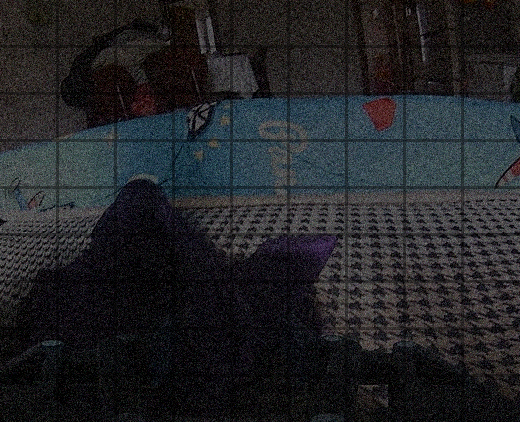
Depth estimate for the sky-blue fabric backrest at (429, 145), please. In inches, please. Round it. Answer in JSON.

{"result_in": 21}

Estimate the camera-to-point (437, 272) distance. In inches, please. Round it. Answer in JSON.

{"result_in": 14}

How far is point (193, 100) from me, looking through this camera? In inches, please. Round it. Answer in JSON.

{"result_in": 70}

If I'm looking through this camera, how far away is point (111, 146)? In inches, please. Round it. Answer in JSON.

{"result_in": 26}

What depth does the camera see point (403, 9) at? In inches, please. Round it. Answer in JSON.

{"result_in": 140}

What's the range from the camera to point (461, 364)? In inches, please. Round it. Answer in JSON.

{"result_in": 9}

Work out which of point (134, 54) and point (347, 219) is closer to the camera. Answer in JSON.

{"result": "point (347, 219)"}

